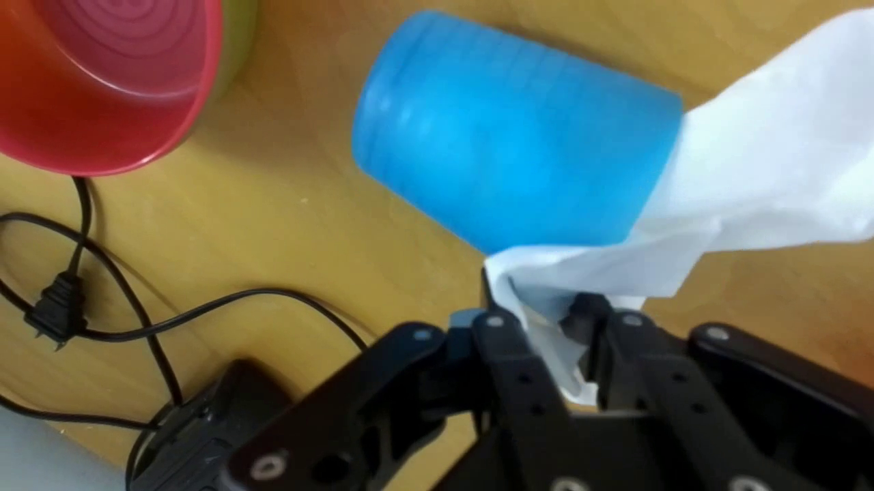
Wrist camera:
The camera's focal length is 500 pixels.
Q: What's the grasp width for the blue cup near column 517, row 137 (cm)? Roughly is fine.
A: 9
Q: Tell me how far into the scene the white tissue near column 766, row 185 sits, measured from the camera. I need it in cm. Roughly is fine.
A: 14
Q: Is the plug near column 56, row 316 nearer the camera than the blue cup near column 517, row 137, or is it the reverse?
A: blue cup
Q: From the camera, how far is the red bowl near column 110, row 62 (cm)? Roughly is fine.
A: 19
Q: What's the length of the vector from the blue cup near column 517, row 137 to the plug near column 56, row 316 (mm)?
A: 259
